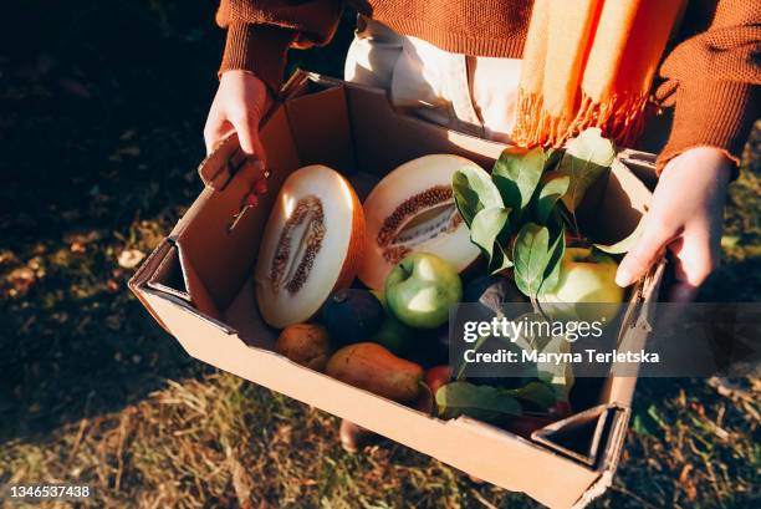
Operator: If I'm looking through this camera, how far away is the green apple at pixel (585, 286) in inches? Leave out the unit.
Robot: 27.6
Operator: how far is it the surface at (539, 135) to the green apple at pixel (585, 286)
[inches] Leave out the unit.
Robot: 5.9
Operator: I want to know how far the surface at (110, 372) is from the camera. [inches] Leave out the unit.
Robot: 42.3
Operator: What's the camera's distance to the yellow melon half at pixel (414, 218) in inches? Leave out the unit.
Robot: 33.2
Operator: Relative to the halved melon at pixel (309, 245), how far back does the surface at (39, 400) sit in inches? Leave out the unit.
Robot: 9.3
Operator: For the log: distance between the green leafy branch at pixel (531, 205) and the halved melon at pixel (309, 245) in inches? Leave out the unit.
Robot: 8.6
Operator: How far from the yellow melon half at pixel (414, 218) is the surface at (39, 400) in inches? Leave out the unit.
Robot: 21.6
